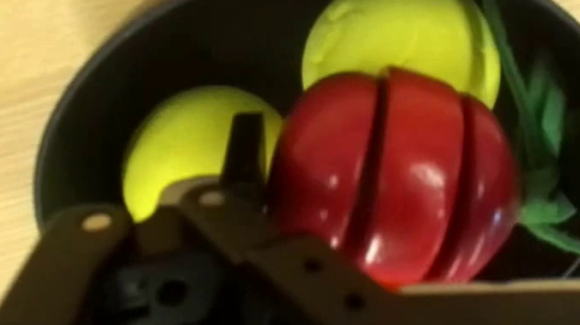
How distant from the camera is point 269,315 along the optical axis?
0.301ft

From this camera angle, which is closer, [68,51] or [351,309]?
[351,309]

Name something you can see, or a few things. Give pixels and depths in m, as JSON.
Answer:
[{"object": "black bowl", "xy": [201, 29], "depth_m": 0.220}]

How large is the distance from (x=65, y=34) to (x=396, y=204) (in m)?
0.14

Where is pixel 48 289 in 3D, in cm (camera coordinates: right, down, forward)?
(-3.5, 1.8, 9.5)

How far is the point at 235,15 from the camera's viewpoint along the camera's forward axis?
0.719ft

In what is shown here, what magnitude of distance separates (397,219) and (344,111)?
0.03 meters

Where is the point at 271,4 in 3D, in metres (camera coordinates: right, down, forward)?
(-0.006, -0.055, 0.218)

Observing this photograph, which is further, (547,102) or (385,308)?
(547,102)

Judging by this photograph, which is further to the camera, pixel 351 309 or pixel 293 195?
pixel 293 195

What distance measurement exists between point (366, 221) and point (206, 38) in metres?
0.11

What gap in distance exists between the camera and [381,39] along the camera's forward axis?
0.562 ft

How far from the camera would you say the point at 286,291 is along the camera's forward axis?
0.279 ft

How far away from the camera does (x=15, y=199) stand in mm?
261

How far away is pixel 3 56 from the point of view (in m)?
0.22

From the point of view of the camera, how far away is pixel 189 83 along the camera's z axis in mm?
231

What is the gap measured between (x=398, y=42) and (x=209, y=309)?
93 mm

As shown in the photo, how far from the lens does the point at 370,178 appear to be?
14.6 centimetres
